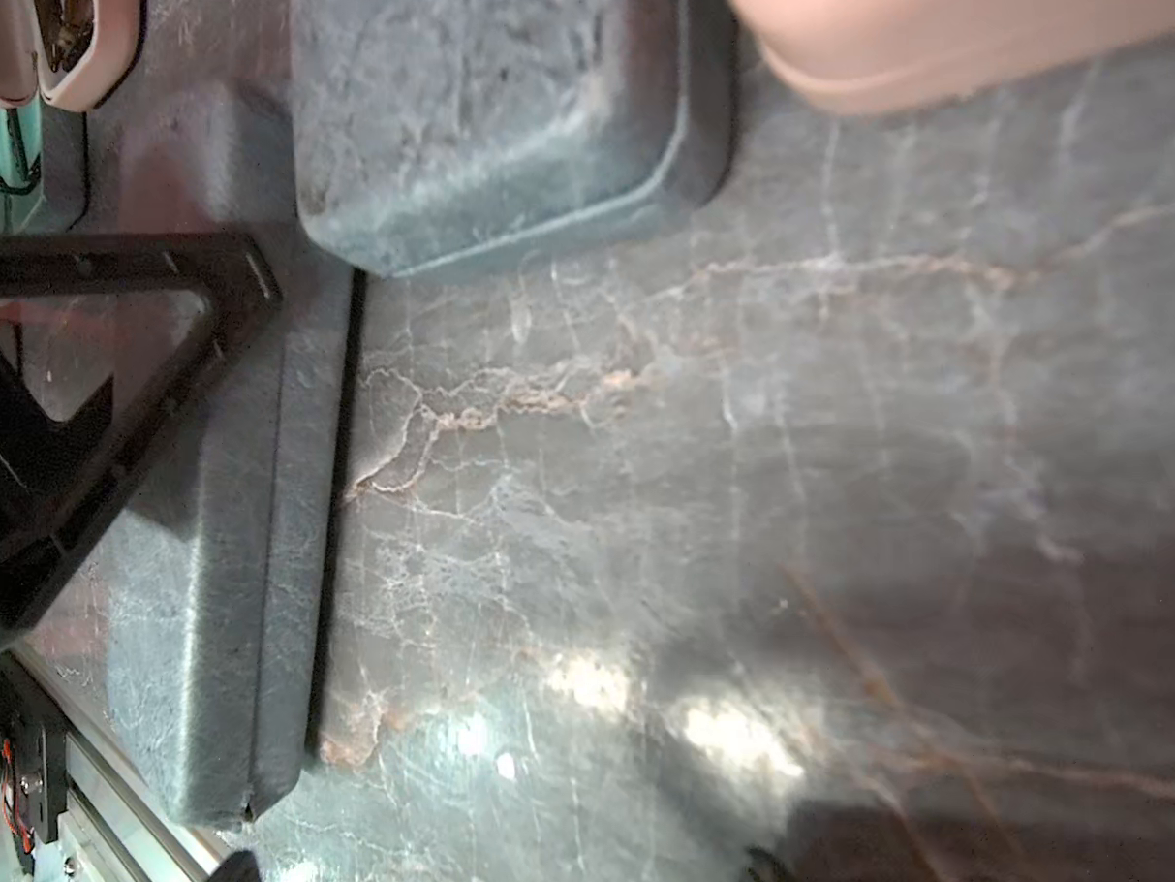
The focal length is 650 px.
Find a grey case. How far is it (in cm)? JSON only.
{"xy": [509, 88], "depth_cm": 8.4}
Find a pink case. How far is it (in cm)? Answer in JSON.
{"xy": [883, 32], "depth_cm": 6.5}
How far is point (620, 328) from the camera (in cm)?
11.2
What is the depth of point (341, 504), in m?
0.169
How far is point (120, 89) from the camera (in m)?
0.253
